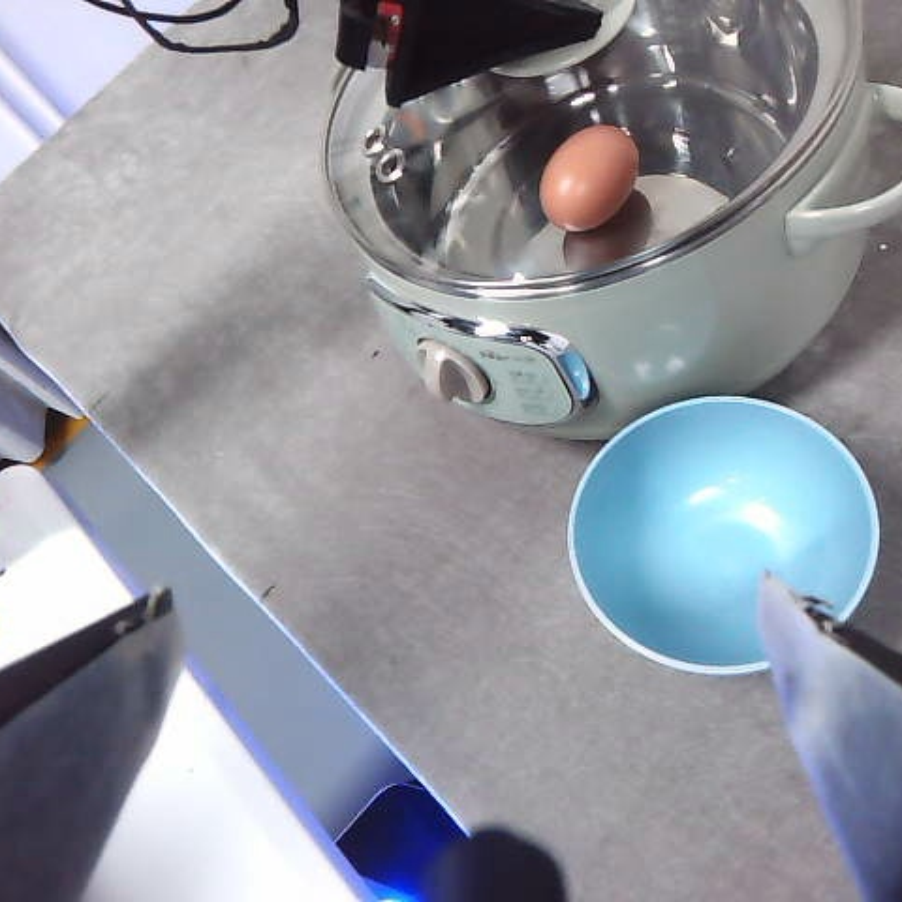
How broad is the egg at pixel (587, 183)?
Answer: From the image, the width of the egg at pixel (587, 183) is estimated at 4.3 cm.
